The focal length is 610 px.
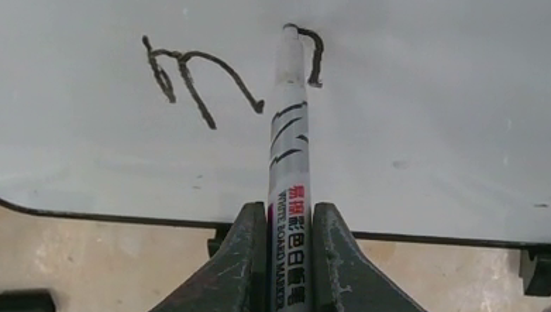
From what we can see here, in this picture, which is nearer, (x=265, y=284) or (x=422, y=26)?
(x=265, y=284)

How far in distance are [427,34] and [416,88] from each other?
0.025 metres

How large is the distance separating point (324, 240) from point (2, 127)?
19.0 cm

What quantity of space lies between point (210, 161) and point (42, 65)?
0.248 feet

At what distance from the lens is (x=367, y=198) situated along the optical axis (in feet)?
0.870

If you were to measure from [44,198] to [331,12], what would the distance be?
0.192 meters

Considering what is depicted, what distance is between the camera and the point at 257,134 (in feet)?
0.774

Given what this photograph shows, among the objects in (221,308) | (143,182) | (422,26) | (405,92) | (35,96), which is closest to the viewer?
(221,308)

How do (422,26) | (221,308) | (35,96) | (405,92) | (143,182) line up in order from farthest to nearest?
(143,182) → (35,96) → (405,92) → (422,26) → (221,308)

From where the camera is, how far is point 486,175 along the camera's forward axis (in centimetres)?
23.8

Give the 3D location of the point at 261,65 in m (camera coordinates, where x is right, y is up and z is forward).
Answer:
(-0.004, 0.030, 0.202)

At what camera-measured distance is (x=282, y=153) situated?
0.152 m

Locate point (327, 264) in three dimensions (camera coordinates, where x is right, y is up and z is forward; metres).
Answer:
(0.009, -0.018, 0.101)

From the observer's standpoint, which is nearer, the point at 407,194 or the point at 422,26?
the point at 422,26

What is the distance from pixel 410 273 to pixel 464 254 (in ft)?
0.095

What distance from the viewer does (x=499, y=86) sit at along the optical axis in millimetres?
194

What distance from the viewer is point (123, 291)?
0.342m

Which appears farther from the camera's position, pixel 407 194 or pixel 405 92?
pixel 407 194

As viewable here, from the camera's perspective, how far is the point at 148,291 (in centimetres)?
34.0

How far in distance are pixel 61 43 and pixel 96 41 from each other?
13 mm

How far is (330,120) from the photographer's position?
0.730ft

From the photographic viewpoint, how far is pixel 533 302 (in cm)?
30.4

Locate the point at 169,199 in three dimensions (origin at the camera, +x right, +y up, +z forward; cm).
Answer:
(-4.9, -2.0, 28.9)
